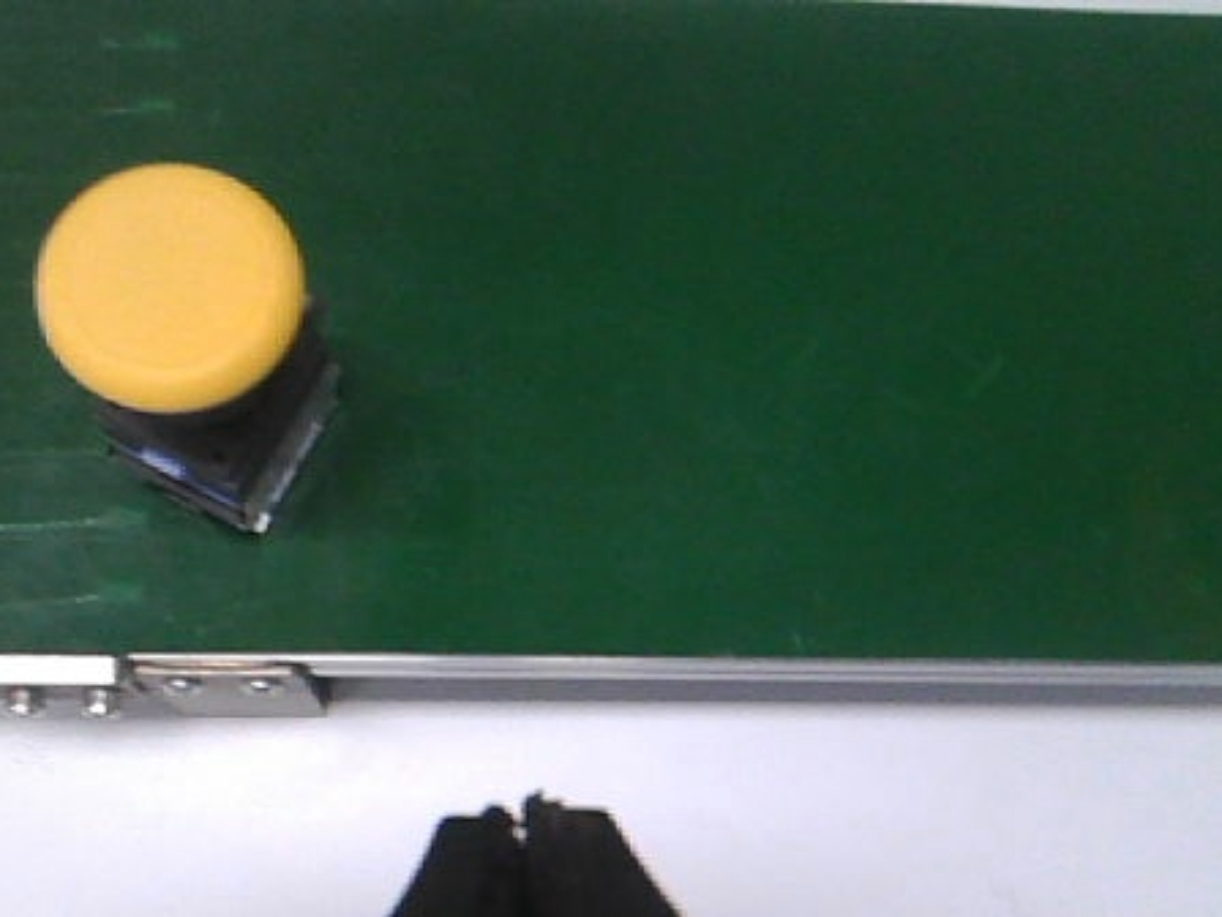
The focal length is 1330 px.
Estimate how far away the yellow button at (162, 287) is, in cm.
20.8
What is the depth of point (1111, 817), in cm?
33.3
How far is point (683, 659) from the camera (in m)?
0.265
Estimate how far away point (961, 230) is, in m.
0.286
